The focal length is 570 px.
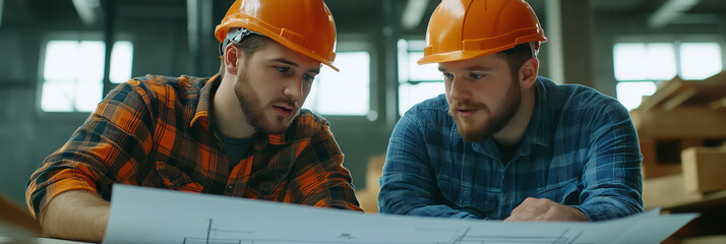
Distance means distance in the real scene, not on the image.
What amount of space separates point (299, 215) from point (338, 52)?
9838 mm

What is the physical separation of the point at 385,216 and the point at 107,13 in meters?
8.37

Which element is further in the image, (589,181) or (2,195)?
(589,181)

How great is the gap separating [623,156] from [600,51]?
33.6ft

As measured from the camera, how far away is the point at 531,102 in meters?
1.86

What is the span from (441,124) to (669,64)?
34.8 feet

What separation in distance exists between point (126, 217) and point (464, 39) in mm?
1250

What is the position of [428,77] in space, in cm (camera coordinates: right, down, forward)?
(113, -76, 975)

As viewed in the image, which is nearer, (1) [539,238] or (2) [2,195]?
(2) [2,195]

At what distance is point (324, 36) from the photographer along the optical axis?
5.91 feet

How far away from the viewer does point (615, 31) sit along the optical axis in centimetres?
1098

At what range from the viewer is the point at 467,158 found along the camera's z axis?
5.93ft

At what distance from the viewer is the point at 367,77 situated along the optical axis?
1040 cm

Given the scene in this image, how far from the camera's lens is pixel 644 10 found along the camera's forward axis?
11.0 metres

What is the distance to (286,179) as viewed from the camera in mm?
1938

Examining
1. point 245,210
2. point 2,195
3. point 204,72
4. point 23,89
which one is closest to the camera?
point 2,195

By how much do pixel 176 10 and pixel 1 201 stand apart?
1066 centimetres

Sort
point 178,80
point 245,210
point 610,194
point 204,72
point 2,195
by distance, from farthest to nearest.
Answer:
1. point 204,72
2. point 178,80
3. point 610,194
4. point 245,210
5. point 2,195

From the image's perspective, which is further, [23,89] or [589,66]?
[23,89]

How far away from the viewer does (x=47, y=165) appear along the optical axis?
4.42ft

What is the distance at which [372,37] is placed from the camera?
10625mm

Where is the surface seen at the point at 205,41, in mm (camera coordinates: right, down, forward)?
(-2462, -1267, 8875)

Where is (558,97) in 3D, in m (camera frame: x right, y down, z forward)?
(0.64, -0.08, 1.85)
